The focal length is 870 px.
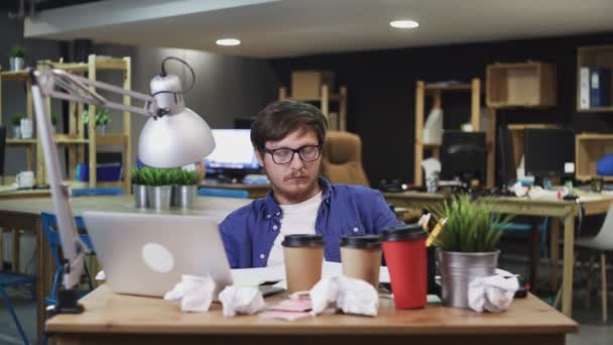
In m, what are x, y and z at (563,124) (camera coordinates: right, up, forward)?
(2.70, 0.50, 9.12)

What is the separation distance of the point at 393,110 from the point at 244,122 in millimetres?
1940

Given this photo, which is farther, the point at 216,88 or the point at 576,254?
the point at 216,88

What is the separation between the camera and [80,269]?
73.1 inches

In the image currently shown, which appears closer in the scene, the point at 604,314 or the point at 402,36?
the point at 604,314

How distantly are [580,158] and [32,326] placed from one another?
227 inches

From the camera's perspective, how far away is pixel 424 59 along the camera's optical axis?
33.3 ft

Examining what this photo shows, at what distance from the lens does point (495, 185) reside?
9445mm

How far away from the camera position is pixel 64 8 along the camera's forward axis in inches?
336

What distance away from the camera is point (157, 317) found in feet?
5.85

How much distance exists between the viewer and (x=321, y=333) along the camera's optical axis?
1704 millimetres

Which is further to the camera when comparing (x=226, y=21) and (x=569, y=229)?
(x=226, y=21)

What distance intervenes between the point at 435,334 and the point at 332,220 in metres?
0.94

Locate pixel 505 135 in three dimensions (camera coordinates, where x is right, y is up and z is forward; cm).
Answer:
(151, 28, 656)

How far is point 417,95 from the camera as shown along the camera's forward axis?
959 cm

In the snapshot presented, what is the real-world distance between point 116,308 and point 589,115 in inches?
307

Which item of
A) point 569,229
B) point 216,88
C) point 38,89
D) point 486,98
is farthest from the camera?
point 216,88

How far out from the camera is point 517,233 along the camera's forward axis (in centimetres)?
876

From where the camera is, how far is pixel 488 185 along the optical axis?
9.39 m

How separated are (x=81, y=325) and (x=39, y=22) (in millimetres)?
7644

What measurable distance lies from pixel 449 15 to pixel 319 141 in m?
5.14

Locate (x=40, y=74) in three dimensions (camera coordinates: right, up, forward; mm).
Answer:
(-536, 198, 1745)

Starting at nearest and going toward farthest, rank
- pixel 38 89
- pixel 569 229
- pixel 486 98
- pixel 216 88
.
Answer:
pixel 38 89, pixel 569 229, pixel 486 98, pixel 216 88
